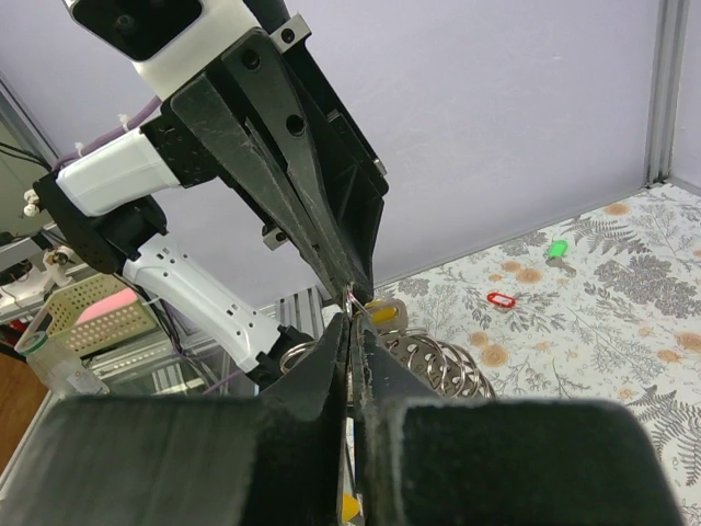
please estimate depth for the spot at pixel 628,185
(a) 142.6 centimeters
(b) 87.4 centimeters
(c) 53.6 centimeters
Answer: b
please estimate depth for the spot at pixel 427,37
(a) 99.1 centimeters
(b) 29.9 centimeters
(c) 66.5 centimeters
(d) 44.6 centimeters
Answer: c
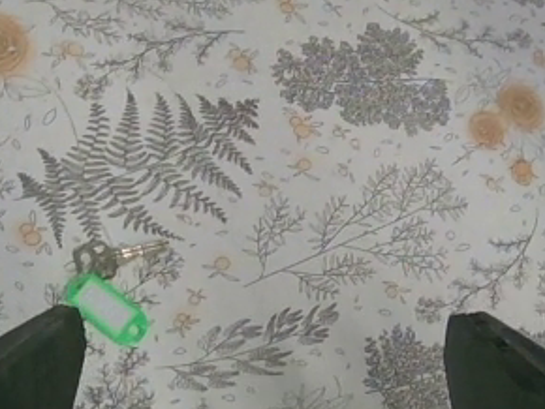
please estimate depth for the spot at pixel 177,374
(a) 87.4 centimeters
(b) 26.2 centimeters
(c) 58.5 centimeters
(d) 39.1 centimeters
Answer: d
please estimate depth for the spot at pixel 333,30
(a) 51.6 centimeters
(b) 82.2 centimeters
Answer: a
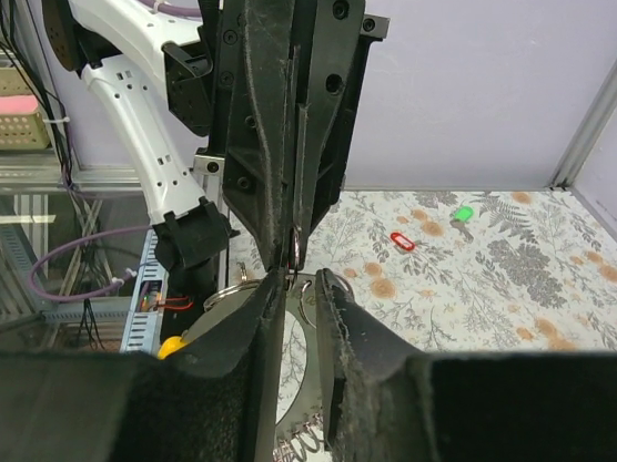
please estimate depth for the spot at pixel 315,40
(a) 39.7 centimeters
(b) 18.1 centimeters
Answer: b
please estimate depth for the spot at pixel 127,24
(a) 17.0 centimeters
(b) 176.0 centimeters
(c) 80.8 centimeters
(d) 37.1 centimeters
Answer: d
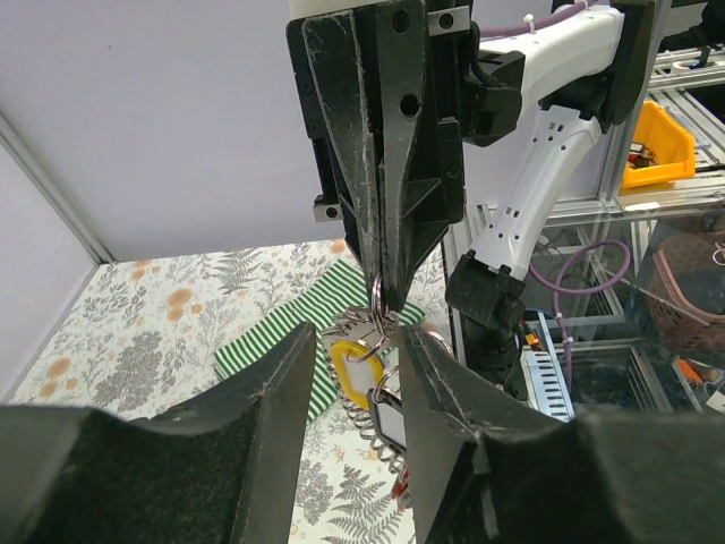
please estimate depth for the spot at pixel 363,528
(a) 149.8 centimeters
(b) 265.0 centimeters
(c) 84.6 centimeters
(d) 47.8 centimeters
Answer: d
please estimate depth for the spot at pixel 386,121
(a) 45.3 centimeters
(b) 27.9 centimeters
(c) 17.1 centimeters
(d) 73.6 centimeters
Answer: c
